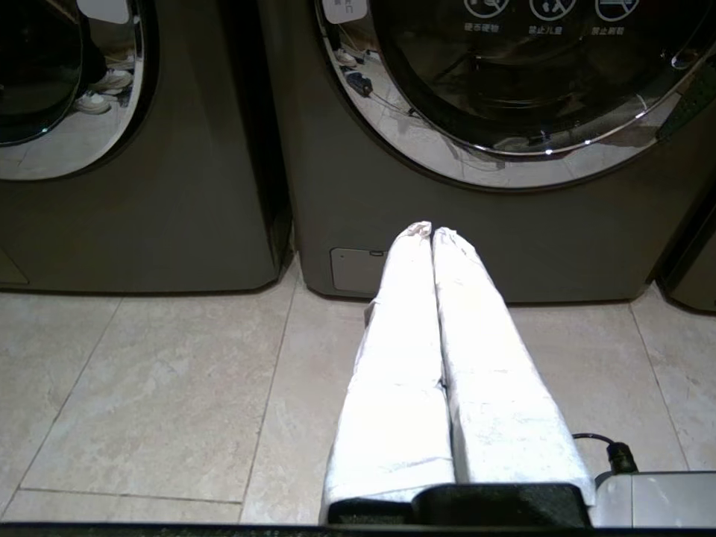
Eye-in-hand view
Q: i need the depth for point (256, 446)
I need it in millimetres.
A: 771 millimeters
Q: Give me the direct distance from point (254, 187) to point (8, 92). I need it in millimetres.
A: 332 millimeters
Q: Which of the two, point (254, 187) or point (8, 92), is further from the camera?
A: point (254, 187)
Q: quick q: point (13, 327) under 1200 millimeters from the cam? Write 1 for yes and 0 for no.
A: 1
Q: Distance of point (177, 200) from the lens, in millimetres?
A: 795 millimeters
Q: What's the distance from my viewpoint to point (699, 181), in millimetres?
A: 706 millimeters
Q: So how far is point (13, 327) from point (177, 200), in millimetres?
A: 442 millimeters
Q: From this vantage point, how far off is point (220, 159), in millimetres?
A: 741 millimeters
